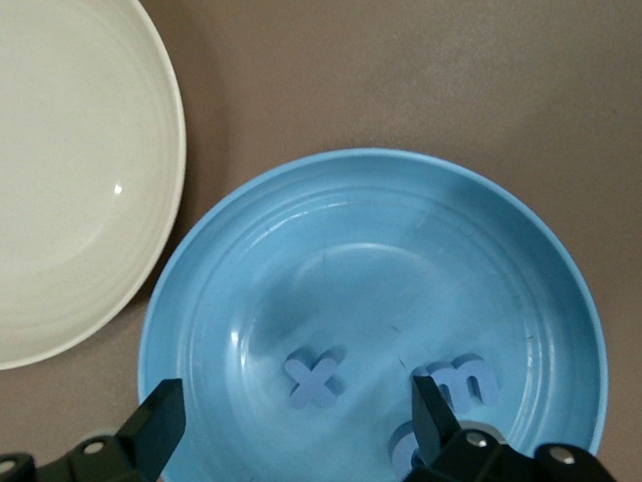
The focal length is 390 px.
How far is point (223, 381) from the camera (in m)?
0.187
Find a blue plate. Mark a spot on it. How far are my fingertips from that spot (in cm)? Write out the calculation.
Where the fingertips would meet: at (297, 384), depth ~ 16.4 cm
Blue plate: at (386, 261), depth ~ 18.2 cm
Ahead = object depth - fingertip depth = 18.2 - 16.4 = 1.8 cm
Right of the fingertips ~ 4.0 cm
Down from the fingertips ~ -5.1 cm
Total distance = sqrt(ahead**2 + right**2 + down**2) = sqrt(1.8**2 + 4.0**2 + (-5.1)**2) = 6.7 cm
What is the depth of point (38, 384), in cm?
19.9
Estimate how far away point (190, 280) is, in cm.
17.5
